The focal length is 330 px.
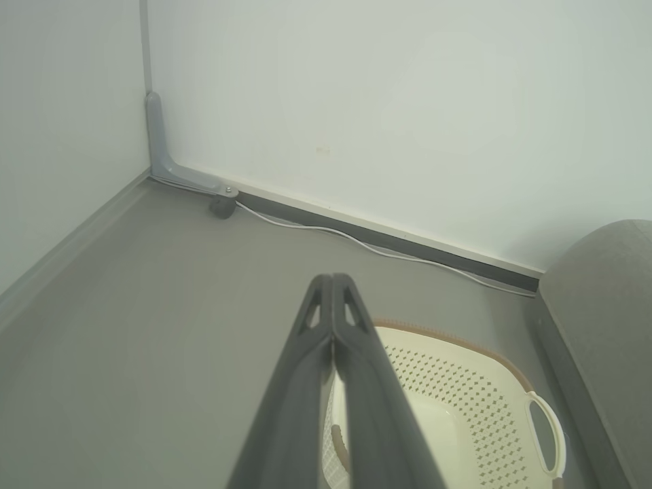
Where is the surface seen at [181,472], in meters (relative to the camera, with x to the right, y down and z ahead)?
(-0.192, 0.303, 0.421)

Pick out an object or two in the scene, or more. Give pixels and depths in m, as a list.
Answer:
- basket (479, 401): 0.526 m

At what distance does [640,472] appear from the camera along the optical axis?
0.40 meters

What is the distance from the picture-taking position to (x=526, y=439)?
42.9cm

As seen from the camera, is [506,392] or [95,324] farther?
[95,324]

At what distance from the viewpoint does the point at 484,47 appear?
0.59 metres

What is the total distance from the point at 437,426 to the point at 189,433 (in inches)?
15.69

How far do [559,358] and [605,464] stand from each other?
203 millimetres

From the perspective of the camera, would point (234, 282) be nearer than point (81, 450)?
No

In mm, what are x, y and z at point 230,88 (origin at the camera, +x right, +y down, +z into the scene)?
(-201, -333, 718)

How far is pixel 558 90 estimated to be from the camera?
0.61 m

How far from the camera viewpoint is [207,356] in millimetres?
556

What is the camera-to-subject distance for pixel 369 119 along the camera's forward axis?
0.71 m

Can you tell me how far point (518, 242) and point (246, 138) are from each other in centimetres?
73.3

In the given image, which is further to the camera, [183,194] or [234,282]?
[183,194]

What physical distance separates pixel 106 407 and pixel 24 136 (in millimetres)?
401

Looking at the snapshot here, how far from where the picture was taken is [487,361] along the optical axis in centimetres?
49.8

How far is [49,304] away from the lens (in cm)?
56.5
